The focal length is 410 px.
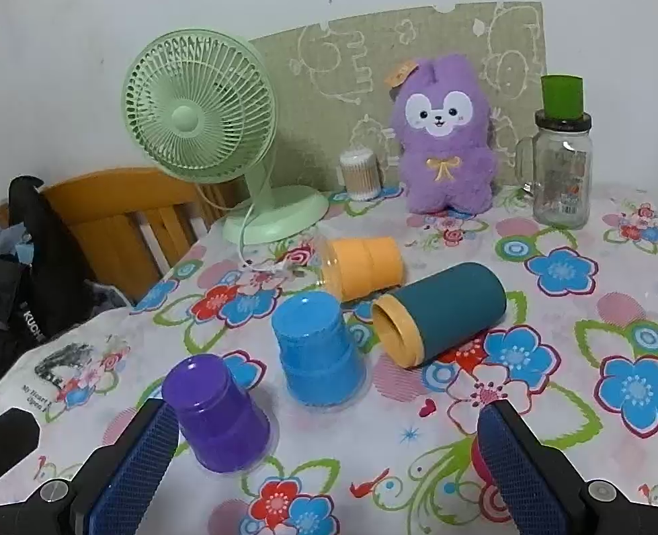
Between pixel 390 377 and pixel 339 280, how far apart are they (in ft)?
0.357

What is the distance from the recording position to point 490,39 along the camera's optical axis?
49.4cm

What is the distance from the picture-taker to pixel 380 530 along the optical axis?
0.743 feet

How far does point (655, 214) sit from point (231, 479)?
0.609 meters

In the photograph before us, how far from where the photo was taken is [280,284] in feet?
1.648

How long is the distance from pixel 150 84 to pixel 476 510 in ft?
1.842

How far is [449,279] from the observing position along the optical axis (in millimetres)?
345

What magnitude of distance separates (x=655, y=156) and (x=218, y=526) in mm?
735

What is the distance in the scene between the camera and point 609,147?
512 mm

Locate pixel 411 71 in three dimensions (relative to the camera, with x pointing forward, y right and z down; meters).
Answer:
(0.526, 0.115, -0.275)

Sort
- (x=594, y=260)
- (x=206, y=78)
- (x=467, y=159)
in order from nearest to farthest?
(x=594, y=260) → (x=206, y=78) → (x=467, y=159)

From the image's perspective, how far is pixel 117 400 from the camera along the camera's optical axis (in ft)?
1.259

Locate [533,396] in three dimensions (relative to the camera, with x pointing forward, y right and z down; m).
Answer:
(0.283, 0.160, 0.098)

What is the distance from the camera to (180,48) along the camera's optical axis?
43.1cm

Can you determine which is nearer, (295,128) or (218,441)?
(218,441)

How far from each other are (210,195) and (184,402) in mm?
553

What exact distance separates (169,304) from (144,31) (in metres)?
0.525

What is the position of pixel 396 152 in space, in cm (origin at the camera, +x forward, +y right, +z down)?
(64.4, 10.8, -18.6)

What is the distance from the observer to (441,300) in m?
0.328

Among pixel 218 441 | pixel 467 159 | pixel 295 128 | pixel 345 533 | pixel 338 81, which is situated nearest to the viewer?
pixel 345 533

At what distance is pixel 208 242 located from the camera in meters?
0.652

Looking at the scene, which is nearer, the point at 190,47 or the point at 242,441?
the point at 242,441

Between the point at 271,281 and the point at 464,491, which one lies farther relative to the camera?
the point at 271,281
